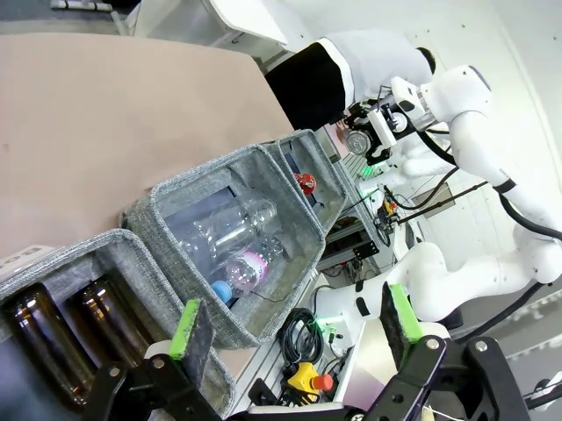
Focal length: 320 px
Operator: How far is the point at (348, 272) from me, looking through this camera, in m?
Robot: 2.760
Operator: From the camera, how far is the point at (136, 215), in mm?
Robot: 335
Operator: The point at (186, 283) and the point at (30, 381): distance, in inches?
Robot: 7.9
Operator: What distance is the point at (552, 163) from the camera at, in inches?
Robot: 96.8
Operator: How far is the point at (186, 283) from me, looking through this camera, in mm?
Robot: 329
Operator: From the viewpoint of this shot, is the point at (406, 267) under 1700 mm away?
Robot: yep
